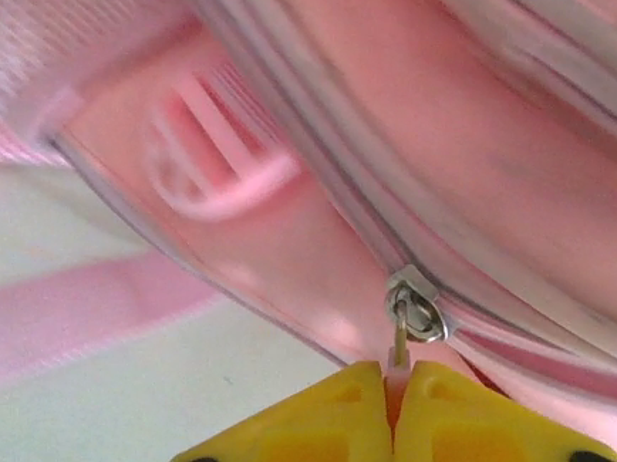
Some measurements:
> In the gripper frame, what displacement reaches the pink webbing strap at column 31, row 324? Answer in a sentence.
The hand-frame displacement from the fingertips to the pink webbing strap at column 31, row 324 is 11.0 cm left, 4.1 cm down and 6.3 cm forward.
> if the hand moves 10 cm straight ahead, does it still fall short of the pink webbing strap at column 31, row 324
No
